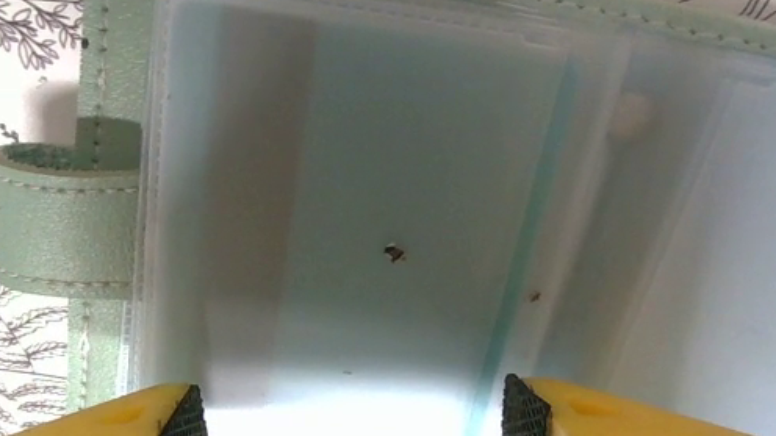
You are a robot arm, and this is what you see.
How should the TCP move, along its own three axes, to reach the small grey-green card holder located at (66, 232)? 46 mm to the left, 23 mm up, 15 mm forward.
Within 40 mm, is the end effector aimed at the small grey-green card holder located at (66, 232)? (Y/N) N.
